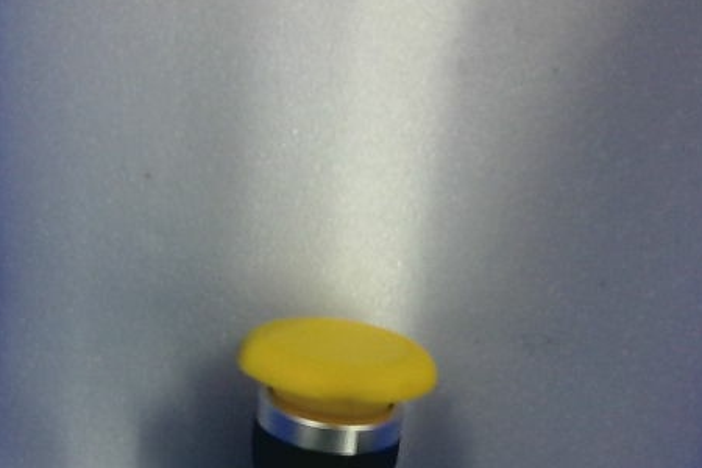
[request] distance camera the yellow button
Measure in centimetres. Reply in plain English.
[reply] Relative to the camera, the yellow button sits at a depth of 13.9 centimeters.
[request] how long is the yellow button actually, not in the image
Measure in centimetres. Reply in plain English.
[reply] The estimate for the length of the yellow button is 4.0 centimeters.
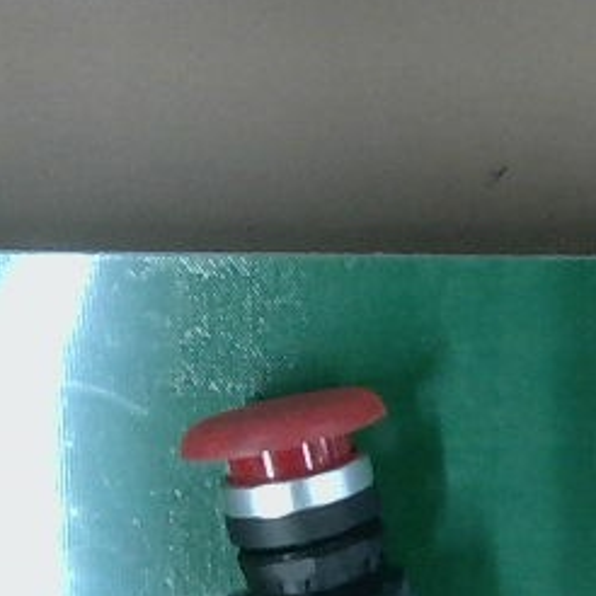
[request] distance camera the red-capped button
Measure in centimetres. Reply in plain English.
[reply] Relative to the camera, the red-capped button sits at a depth of 21.2 centimeters.
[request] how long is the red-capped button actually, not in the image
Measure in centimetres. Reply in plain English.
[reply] The estimate for the length of the red-capped button is 3.8 centimeters.
